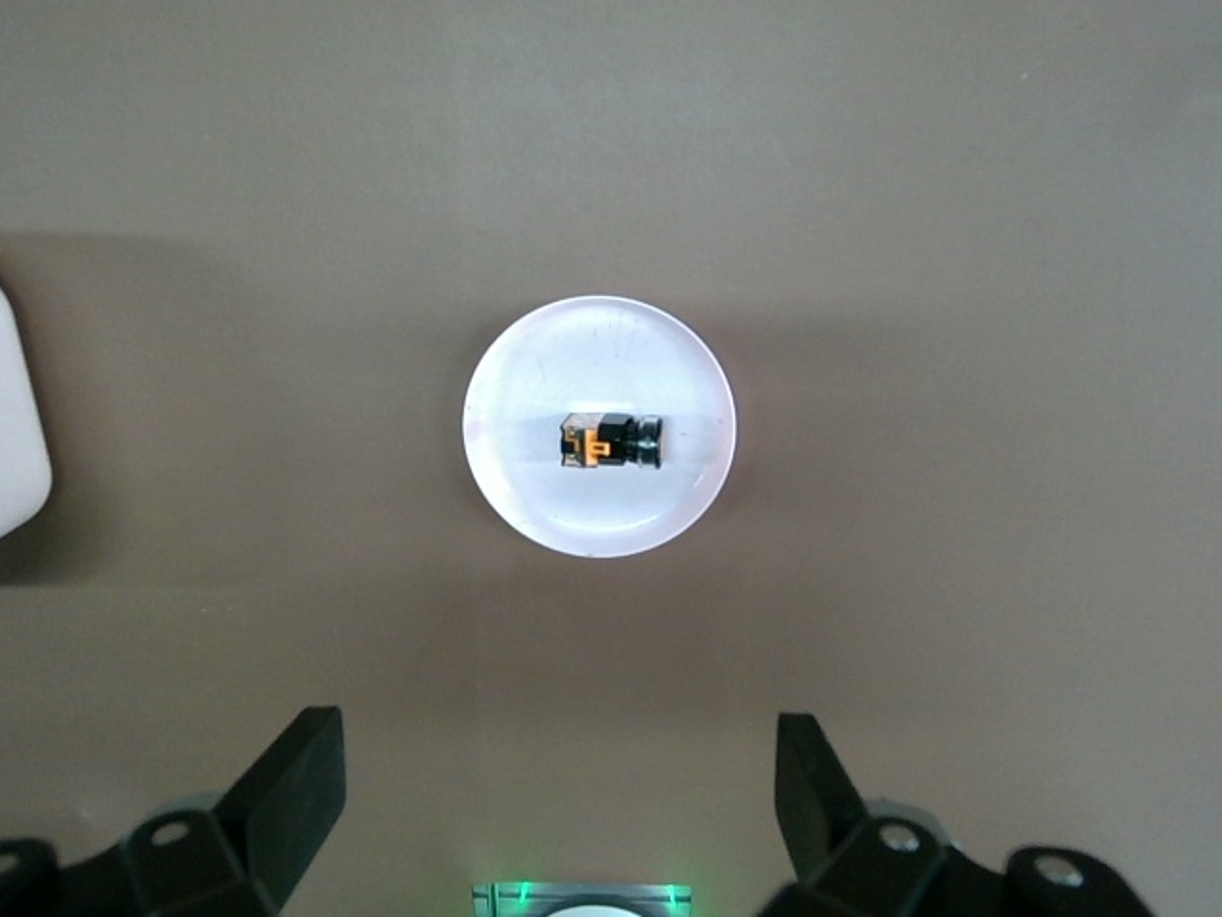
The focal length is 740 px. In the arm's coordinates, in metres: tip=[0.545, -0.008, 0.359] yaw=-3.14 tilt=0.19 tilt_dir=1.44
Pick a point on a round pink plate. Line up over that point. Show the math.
Round pink plate: pixel (505, 476)
Going straight down, the gripper lands at: (607, 391)
Gap right in the picture ≈ -0.073 m
Gap up in the picture ≈ -0.061 m
Picture right, in the arm's axes = (cos(yaw), sin(yaw)) = (cos(-3.14), sin(-3.14)) = (-1.000, -0.002)
Picture up, in the arm's axes = (-sin(yaw), cos(yaw)) = (0.002, -1.000)
Move = gap right × picture right + gap up × picture up = -0.073 × (-1.000, -0.002) + (-0.061) × (0.002, -1.000) = (0.073, 0.061) m
New position = tip + move = (0.545, -0.008) + (0.073, 0.061) = (0.618, 0.053) m
Distance to move = √(0.073² + 0.061²) = 0.095 m
Lined up to begin with (within 0.02 m)? 0.095 ≥ 0.02, so no
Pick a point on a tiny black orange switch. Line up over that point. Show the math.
Tiny black orange switch: pixel (611, 440)
Going straight down, the gripper lands at: (607, 391)
Gap right in the picture ≈ 0.004 m
Gap up in the picture ≈ -0.024 m
Picture right, in the arm's axes = (cos(yaw), sin(yaw)) = (cos(-3.14), sin(-3.14)) = (-1.000, -0.002)
Picture up, in the arm's axes = (-sin(yaw), cos(yaw)) = (0.002, -1.000)
Move = gap right × picture right + gap up × picture up = 0.004 × (-1.000, -0.002) + (-0.024) × (0.002, -1.000) = (-0.004, 0.024) m
New position = tip + move = (0.545, -0.008) + (-0.004, 0.024) = (0.541, 0.016) m
Distance to move = √((-0.004)² + 0.024²) = 0.024 m
Lined up to begin with (within 0.02 m)? 0.024 ≥ 0.02, so no
